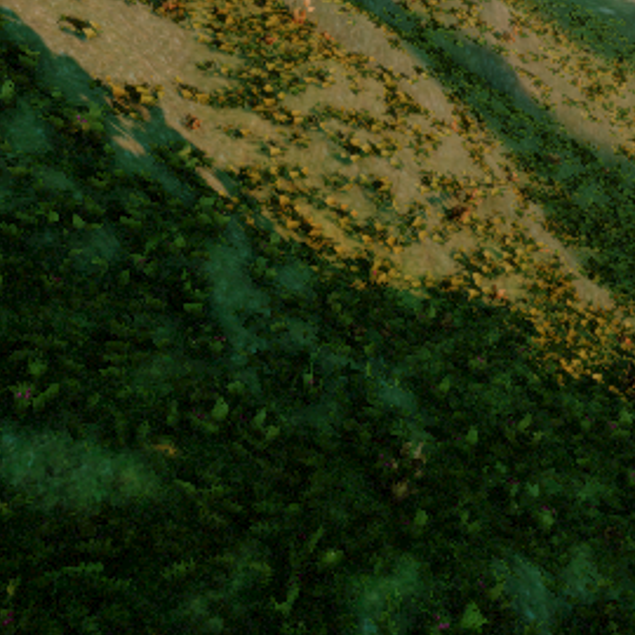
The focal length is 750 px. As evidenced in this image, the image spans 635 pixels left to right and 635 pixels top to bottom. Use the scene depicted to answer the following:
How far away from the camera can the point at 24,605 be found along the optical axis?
7.06 m

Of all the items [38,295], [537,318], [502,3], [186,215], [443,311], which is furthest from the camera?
[502,3]

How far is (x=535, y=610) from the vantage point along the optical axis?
8574 mm

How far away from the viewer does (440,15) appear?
2615 cm

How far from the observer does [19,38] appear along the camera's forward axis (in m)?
13.2

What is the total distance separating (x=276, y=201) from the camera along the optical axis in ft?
49.1

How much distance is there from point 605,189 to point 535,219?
6411mm

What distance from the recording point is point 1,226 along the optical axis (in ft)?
32.4

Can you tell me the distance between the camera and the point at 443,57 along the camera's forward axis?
967 inches

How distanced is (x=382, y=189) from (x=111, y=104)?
18.6 feet

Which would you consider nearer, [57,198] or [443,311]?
[57,198]

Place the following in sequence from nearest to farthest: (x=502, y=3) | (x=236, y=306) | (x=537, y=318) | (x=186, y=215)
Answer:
(x=236, y=306) < (x=186, y=215) < (x=537, y=318) < (x=502, y=3)

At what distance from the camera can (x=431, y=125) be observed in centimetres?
1947

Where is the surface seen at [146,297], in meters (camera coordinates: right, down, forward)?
(-2.04, -0.32, 10.13)

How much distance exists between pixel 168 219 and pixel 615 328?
10.8 m

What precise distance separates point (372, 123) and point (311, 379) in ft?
30.5

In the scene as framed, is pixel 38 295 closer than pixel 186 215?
Yes

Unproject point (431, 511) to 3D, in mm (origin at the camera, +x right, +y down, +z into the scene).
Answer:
(1462, 2334, 9542)

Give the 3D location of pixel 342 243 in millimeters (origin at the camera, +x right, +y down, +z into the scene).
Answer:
(555, -1518, 15086)

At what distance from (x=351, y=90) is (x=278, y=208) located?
525 centimetres

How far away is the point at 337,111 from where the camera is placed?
17.3 m

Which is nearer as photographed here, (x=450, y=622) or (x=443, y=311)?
(x=450, y=622)

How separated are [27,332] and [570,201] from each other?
16604mm
